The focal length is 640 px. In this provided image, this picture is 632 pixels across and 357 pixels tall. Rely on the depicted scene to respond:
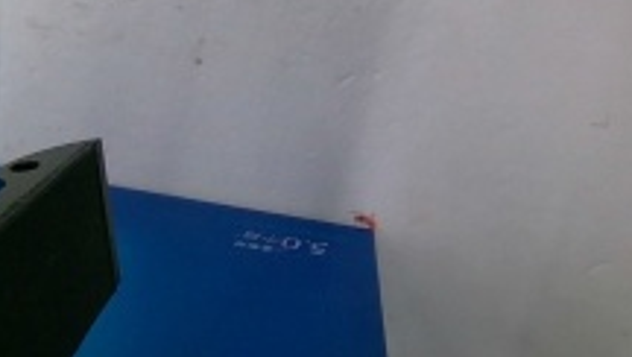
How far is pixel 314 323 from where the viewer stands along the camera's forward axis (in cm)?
18.7

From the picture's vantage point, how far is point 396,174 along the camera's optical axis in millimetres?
254

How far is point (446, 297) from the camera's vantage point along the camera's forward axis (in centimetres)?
27.0

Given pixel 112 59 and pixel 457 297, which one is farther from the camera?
pixel 457 297

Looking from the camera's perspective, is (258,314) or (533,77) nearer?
(258,314)

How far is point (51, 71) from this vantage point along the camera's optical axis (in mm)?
247

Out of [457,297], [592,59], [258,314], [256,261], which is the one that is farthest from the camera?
[457,297]

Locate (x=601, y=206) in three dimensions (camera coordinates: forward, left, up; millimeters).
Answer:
(256, -118, -12)

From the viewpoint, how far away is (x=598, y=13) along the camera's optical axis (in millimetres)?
232

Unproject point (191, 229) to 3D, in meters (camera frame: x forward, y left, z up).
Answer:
(0.234, 0.044, -0.018)

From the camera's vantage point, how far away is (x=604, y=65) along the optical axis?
238 millimetres

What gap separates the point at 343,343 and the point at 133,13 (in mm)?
145

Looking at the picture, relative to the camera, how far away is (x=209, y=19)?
0.239 meters

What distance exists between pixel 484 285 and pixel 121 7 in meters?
0.183

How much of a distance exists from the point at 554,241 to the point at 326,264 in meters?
0.103

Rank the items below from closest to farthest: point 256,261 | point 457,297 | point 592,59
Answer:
point 256,261
point 592,59
point 457,297

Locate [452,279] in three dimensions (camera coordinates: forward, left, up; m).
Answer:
(0.268, -0.058, -0.043)

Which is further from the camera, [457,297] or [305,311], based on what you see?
[457,297]

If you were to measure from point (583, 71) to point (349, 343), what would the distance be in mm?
142

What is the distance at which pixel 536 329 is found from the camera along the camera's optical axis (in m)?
0.273

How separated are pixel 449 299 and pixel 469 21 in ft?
0.382

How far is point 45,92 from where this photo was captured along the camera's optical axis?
0.249 m

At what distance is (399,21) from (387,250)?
3.67 inches
